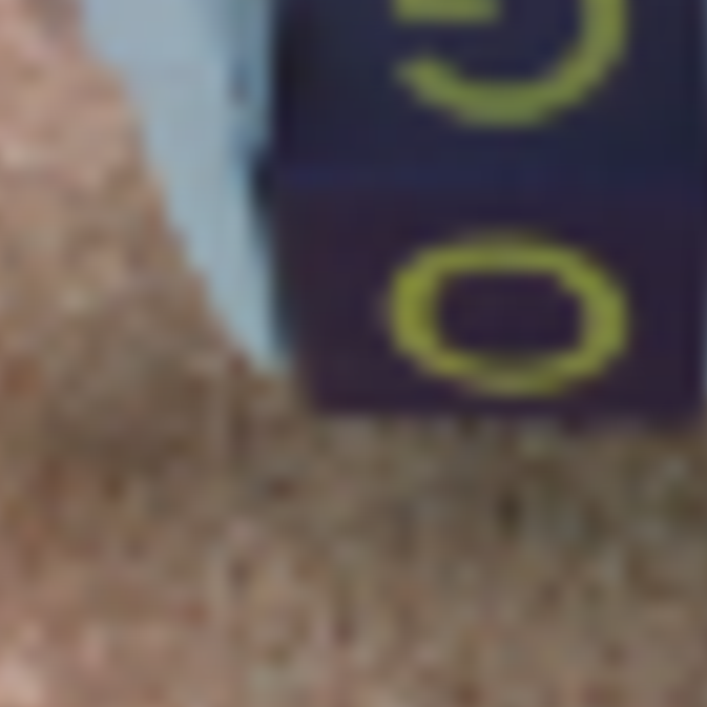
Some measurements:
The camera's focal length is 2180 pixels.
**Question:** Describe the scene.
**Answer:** A blurry close-up shows the lower corner of a dark, boxy object with yellow-green lettering. A pale blue-grey piece tapers down along its left side. The surface around them is a mottled brown with pinkish patches.

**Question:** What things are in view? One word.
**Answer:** Box

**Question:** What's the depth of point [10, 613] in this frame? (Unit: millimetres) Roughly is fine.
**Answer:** 218 millimeters

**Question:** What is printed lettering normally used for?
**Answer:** It is normally used to show a name or give information.

